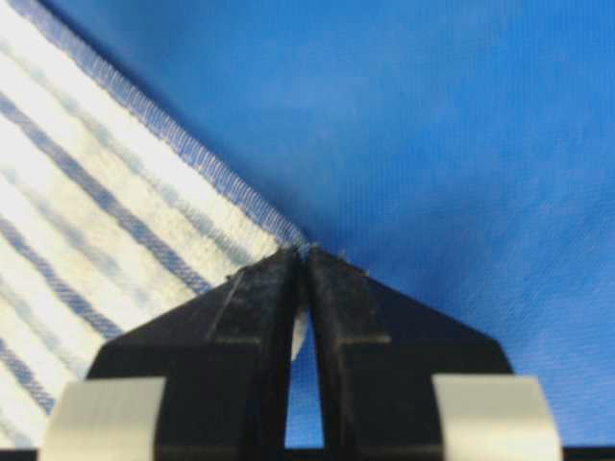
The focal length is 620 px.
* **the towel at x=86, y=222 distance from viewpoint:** 0.179 metres
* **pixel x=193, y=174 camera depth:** 0.178 metres
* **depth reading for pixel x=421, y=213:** 0.181 metres
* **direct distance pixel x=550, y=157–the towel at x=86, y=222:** 0.135 metres
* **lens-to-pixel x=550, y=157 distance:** 0.181 metres
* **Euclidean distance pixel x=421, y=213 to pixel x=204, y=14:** 0.086 metres
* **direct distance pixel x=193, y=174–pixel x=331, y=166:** 0.040 metres
